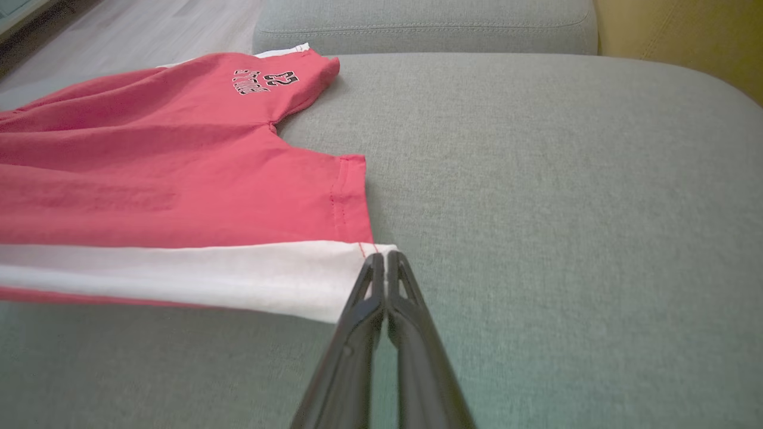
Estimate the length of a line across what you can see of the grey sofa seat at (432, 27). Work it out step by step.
Real span ≈ 52.4 cm
Endpoints: (256, 27), (596, 27)
Apparent span = 596 - 256 = 340 px
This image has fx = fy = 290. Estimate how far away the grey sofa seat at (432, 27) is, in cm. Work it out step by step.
Distance = focal length · real span / apparent span = 290 · 52.4 / 340 = 44.7 cm
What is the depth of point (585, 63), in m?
0.29
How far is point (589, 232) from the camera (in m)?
0.18
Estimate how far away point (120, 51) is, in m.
1.26
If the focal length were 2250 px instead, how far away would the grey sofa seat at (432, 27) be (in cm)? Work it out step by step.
Distance = focal length · real span / apparent span = 2250 · 52.4 / 340 = 346.8 cm
